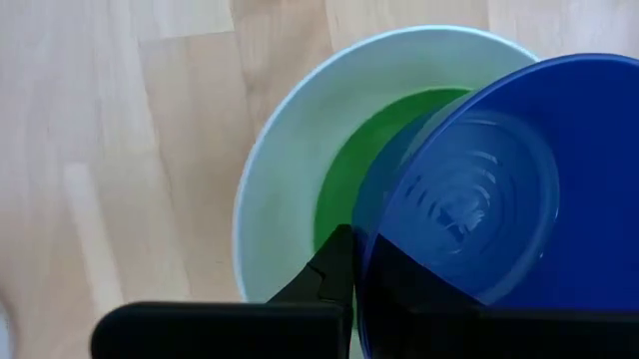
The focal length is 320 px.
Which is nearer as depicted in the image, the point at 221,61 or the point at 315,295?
the point at 315,295

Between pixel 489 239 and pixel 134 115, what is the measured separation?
0.175 m

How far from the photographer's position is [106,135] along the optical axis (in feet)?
0.515

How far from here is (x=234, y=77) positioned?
164mm

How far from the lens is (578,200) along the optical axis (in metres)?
0.132

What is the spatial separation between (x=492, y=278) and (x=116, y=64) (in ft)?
0.659

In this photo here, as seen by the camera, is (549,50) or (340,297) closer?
(340,297)

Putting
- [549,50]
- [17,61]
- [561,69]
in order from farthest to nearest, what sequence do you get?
[549,50], [17,61], [561,69]

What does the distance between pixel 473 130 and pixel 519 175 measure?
3.1 centimetres

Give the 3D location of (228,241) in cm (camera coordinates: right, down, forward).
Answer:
(-5.0, 3.1, 17.1)

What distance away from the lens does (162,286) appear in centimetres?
16.8

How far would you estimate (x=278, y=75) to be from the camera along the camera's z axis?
168 millimetres

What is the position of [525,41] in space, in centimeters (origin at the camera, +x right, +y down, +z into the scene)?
(12.0, -8.4, 18.9)

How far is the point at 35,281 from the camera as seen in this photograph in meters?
0.157

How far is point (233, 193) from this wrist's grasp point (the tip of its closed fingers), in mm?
84

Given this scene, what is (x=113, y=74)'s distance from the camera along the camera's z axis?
155 mm

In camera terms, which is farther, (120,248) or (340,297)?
(120,248)

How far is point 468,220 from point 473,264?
20 mm

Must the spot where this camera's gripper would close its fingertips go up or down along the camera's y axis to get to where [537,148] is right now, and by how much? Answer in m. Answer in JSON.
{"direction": "up", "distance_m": 0.033}

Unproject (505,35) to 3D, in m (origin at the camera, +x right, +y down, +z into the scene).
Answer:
(0.107, -0.086, 0.187)

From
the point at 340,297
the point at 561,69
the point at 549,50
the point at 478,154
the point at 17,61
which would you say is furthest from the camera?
the point at 549,50

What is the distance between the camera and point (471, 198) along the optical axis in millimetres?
131

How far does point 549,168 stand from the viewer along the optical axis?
0.436 feet

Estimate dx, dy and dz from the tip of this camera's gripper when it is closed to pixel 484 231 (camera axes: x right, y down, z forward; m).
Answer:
(0.058, 0.002, 0.026)

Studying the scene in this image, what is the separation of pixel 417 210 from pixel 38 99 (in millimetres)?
180

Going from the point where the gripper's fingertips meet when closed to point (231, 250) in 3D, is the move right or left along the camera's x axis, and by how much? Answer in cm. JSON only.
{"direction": "left", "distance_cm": 5.9}

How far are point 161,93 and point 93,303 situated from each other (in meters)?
0.112
